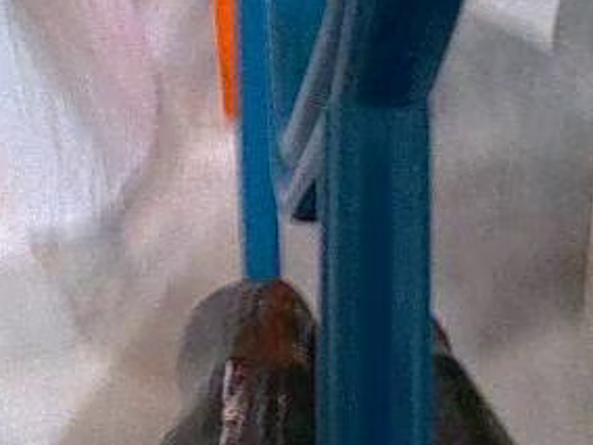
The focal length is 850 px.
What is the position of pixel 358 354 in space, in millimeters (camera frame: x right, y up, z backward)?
(4, -9, -58)

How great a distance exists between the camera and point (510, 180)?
36.22 inches

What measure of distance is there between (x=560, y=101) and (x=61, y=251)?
22.34 inches

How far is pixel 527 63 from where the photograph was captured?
3.310 ft

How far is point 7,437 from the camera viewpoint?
781mm

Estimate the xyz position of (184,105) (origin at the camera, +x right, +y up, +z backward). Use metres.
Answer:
(-0.131, 0.133, -0.998)

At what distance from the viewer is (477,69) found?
1.01m

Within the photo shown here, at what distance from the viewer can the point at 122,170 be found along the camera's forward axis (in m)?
0.94

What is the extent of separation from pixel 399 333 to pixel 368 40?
0.065 feet

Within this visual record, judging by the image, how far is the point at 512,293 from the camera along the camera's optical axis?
0.85 meters

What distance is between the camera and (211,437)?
0.222 ft

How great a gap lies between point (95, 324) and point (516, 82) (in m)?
0.54

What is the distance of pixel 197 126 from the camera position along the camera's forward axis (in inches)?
38.48

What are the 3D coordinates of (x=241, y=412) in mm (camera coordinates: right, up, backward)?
(-5, -15, -68)

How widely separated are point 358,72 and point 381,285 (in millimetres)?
15

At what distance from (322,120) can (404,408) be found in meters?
0.02

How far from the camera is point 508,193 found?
91.0cm
